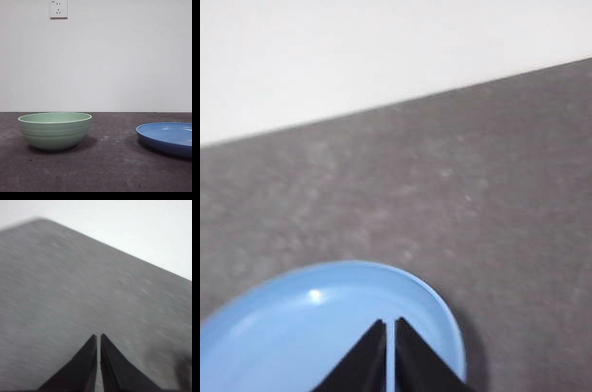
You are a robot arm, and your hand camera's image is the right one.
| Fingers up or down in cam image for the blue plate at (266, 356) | Down. |
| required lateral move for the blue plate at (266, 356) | Left. |
